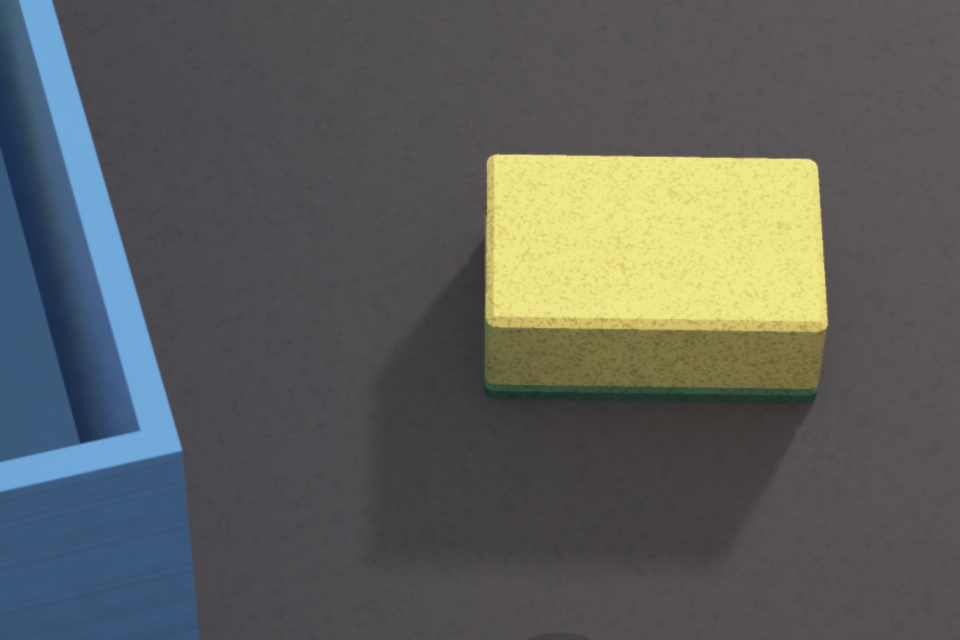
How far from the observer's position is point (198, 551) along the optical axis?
3.051 feet

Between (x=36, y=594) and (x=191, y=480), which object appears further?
(x=191, y=480)

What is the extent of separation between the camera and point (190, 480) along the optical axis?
0.943m

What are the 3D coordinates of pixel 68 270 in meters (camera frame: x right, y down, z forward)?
(-0.098, -0.012, 0.850)

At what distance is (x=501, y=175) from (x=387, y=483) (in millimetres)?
89

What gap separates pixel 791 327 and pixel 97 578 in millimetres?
236

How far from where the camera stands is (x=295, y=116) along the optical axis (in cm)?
101.8

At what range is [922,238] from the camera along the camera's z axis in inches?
39.19

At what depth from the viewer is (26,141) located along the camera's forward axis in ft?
2.936

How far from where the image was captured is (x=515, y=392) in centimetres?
95.6

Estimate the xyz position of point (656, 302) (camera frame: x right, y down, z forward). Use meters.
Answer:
(0.046, -0.005, 0.936)

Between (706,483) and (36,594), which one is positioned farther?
(706,483)

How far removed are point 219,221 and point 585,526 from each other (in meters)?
0.142

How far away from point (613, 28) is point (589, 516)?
170 millimetres

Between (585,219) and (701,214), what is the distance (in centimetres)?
3.1

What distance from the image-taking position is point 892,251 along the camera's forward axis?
992mm

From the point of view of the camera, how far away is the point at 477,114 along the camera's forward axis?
1.020m

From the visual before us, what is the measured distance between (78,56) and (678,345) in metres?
0.208

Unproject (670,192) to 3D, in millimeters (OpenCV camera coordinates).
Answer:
(51, -34, 958)

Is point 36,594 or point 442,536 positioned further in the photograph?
point 442,536

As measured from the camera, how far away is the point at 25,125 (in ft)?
2.906
